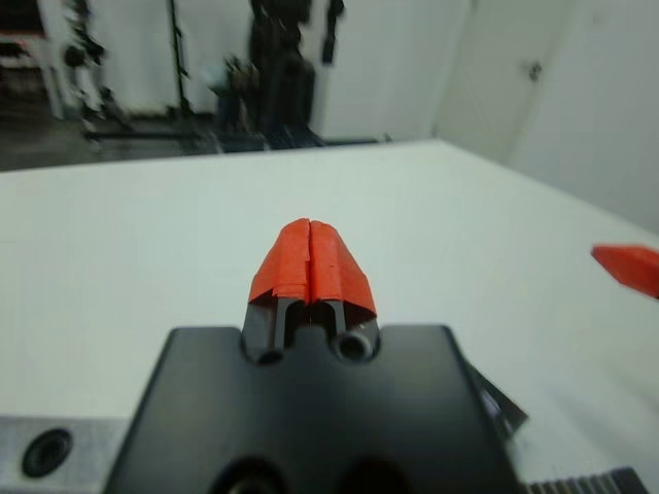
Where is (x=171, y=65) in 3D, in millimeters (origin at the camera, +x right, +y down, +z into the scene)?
(-1309, -1828, 2917)

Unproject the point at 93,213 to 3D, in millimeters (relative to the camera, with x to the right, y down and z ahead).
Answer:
(-285, -59, 407)

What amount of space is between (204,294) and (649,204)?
9.472ft

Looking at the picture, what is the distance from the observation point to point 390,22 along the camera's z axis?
280.3cm

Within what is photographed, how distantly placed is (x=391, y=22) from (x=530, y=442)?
3498 mm

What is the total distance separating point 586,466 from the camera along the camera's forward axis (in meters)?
0.219

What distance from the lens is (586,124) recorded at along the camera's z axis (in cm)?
222.8

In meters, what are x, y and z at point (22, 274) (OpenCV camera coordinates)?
(-0.284, 0.015, 0.301)

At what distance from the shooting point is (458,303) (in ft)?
1.170

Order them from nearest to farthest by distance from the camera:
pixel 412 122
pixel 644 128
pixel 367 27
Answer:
1. pixel 644 128
2. pixel 367 27
3. pixel 412 122

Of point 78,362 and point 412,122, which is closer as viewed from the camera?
point 78,362

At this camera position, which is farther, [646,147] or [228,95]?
[228,95]

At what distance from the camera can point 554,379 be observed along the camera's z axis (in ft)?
0.933

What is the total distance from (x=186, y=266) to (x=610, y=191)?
116.18 inches

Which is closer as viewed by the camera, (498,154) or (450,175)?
(450,175)

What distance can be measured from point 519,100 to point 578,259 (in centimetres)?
291.3

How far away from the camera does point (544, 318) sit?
1.168 feet

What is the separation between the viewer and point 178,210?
44.6 centimetres

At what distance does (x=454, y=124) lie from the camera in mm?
3319

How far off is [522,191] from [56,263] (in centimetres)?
89.0

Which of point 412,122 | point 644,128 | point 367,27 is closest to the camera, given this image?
point 644,128

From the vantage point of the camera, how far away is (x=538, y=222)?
592 millimetres

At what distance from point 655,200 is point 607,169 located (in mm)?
368
